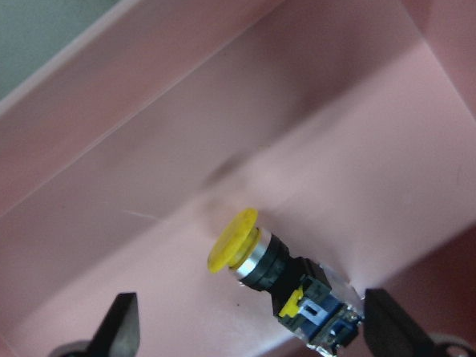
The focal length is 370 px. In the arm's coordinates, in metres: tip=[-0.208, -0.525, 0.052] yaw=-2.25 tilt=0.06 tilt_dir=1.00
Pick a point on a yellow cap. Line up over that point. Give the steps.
Yellow cap: at (240, 237)
Spot straight below the gripper: (248, 280)
Error right in the picture ≈ -0.004 m
Error up in the picture ≈ 0.022 m
Picture right, in the arm's axes = (cos(yaw), sin(yaw)) = (cos(-2.25), sin(-2.25)) = (-0.628, -0.778)
Picture up, in the arm's axes = (-sin(yaw), cos(yaw)) = (0.778, -0.628)
Move = error right × picture right + error up × picture up = -0.004 × (-0.628, -0.778) + 0.022 × (0.778, -0.628) = (0.020, -0.011) m
Target = tip + move = (-0.208, -0.525) + (0.020, -0.011) = (-0.188, -0.536) m
Distance to move = √(0.020² + (-0.011)²) = 0.023 m
Lined up before the move (within 0.02 m)? 0.023 ≥ 0.02, so no
